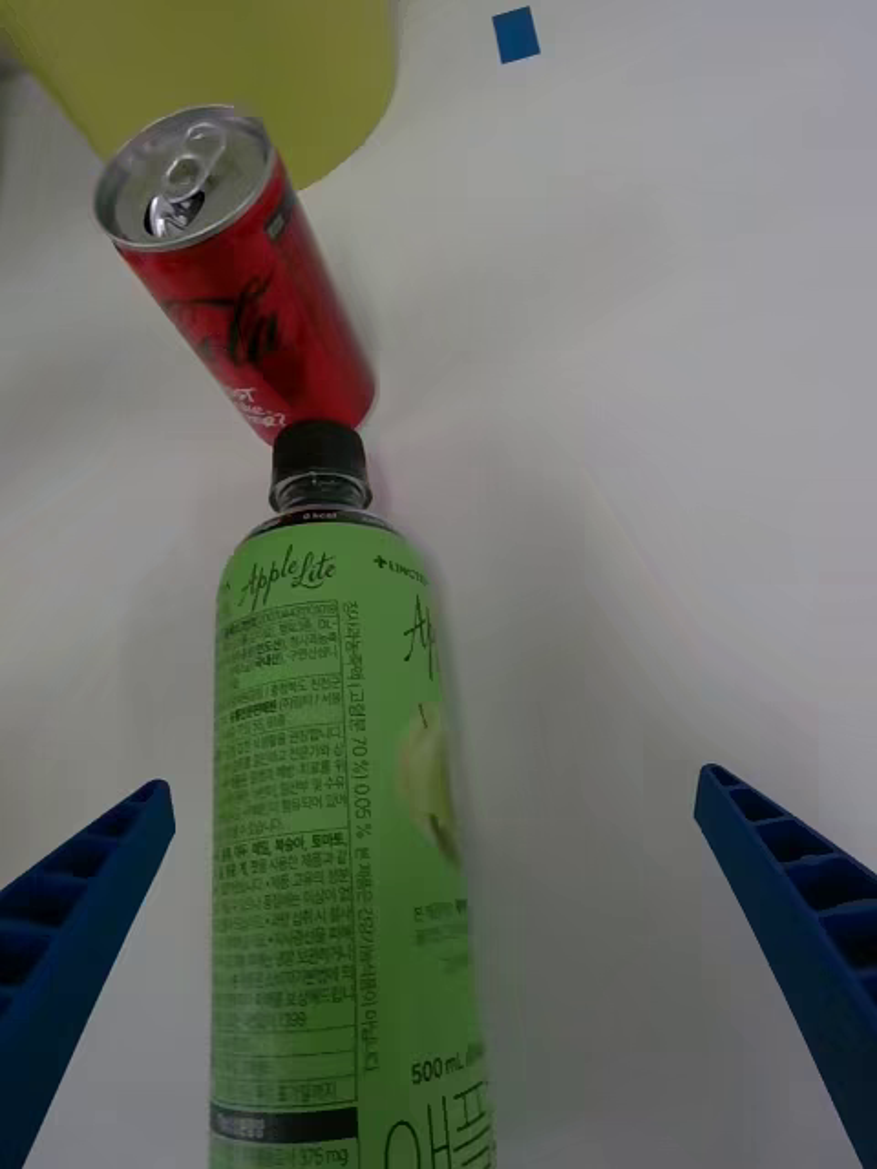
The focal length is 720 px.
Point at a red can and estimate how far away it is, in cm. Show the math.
Location: (240, 274)
Opposite edges: (172, 322), (315, 243)
Size in pixels = √((315 - 172)² + (322 - 243)²) = 163 px
Physical size ≈ 4.8 cm
Distance from the camera = focal length × physical size / size in pixels = 720 × 4.8 / 163 = 21.2 cm
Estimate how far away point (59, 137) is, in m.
0.389
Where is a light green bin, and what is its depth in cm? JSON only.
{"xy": [240, 66], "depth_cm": 27.8}
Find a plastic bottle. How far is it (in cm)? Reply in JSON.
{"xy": [338, 822], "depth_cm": 16.1}
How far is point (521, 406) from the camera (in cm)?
26.6
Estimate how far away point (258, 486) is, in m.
0.276
